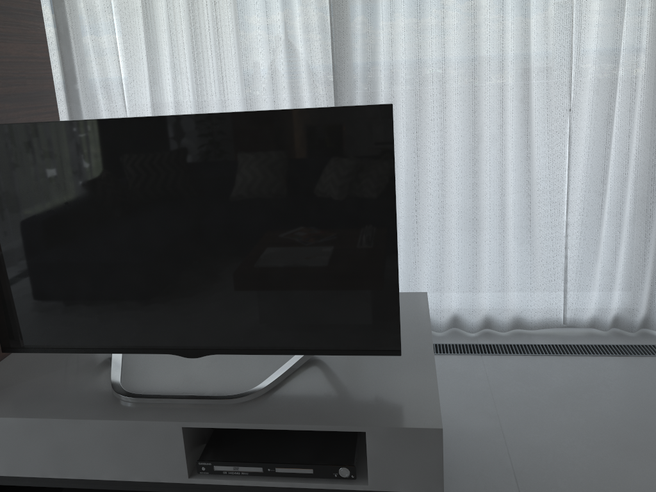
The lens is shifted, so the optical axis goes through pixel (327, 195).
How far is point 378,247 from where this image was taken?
1.53 meters

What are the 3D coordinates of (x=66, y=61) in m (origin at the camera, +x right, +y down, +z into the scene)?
(-1.36, -0.70, 2.93)

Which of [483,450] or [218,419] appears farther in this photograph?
[483,450]

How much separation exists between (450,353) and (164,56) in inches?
82.4

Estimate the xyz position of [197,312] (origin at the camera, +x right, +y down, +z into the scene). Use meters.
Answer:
(-0.38, 0.34, 1.64)

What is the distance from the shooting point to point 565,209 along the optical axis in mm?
2752

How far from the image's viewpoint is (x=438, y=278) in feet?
9.50

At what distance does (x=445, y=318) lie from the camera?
295cm

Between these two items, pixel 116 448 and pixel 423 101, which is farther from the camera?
pixel 423 101

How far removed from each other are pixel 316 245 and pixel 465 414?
1.19 meters

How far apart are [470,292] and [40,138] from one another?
6.93ft

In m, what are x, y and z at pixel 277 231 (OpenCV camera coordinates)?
(-0.14, 0.10, 1.56)

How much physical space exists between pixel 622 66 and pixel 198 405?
91.8 inches

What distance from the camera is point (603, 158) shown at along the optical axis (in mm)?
2639

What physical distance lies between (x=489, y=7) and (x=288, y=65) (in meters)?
0.98

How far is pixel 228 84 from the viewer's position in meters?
2.87

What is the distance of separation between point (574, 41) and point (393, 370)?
1.78 m

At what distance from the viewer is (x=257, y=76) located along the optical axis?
284 cm

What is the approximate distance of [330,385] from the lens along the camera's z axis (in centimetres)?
162

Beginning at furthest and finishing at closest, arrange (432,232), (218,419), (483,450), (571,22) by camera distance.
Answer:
(432,232) > (571,22) > (483,450) > (218,419)

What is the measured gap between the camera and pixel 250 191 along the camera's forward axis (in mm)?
1540

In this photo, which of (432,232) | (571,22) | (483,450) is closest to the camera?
(483,450)
